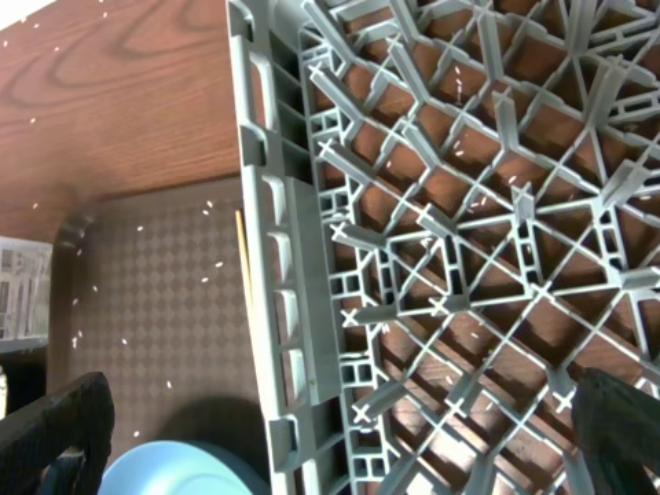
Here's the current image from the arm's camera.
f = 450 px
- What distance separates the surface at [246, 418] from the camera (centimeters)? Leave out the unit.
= 38.2
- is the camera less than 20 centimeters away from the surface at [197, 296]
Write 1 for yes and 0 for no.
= 0
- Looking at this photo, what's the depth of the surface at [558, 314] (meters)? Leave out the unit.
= 0.286
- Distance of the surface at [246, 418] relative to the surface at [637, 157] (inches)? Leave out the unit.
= 13.8
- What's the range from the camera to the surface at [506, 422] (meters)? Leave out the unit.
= 0.297
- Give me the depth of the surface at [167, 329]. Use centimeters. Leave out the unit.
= 42.8
